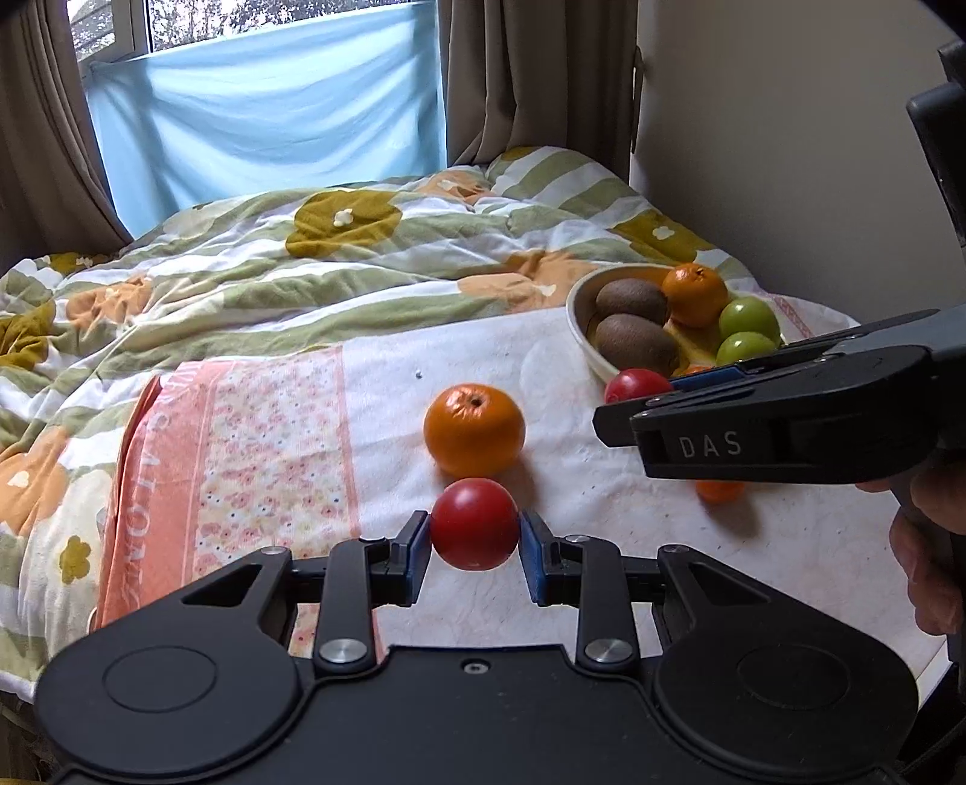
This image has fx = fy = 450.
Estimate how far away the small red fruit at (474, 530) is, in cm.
14.5
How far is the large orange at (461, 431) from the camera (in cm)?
25.0
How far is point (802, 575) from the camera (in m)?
0.20
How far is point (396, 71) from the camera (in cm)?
107.0
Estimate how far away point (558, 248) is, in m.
0.79
